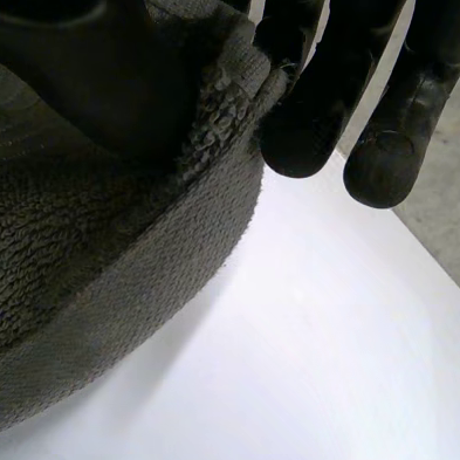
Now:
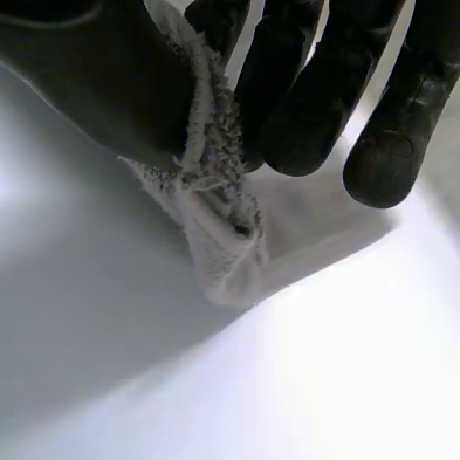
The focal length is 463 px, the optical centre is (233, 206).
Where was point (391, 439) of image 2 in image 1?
[304, 332]
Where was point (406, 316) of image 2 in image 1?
[302, 225]
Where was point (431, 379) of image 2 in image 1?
[332, 276]
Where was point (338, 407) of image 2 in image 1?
[252, 312]
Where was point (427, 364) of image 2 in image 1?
[327, 264]
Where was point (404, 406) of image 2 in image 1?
[312, 302]
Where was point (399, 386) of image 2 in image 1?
[305, 286]
